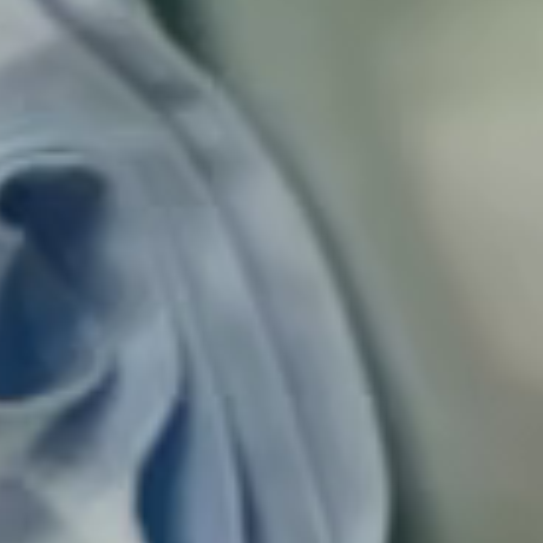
(1) If I'm looking through this camera, how far away is the point at x=463, y=44?
Options: 21.6 cm | 8.8 cm | 13.8 cm | 5.6 cm
Solution: 13.8 cm
(2) For this image, determine the depth of the point at x=327, y=103.
Options: 22.3 cm | 6.6 cm | 14.9 cm | 9.9 cm
Solution: 14.9 cm
(3) Measure the point at x=416, y=97 to the point at x=439, y=357, straight line.
Options: 0.7 cm | 2.9 cm | 1.8 cm | 1.1 cm
Solution: 2.9 cm
